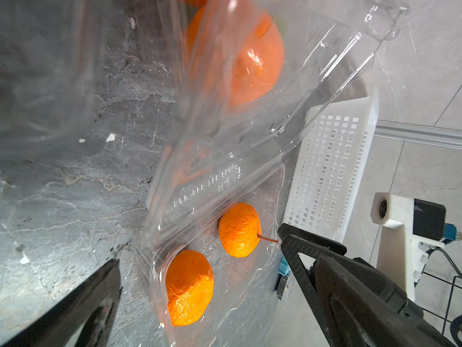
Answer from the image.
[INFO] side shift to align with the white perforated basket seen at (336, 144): 20 cm right
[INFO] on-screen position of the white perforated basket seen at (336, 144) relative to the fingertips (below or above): above
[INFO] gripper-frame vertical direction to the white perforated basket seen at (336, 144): down
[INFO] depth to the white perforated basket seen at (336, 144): 35 cm
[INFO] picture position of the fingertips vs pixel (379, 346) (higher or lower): higher
